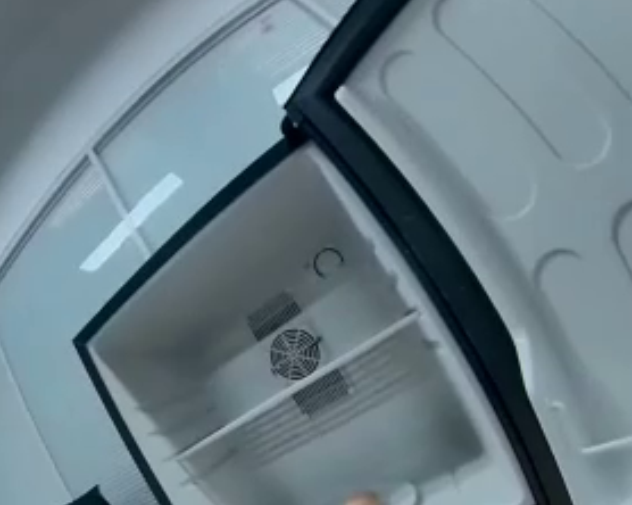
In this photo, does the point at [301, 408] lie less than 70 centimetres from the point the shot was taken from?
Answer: Yep
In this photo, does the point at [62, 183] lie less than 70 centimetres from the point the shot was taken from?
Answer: Nope
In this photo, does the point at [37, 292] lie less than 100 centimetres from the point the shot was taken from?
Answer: Nope
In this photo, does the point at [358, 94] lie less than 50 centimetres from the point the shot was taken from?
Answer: Yep
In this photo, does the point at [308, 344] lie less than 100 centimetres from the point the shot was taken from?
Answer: Yep
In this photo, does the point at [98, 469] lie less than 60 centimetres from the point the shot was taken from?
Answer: Nope
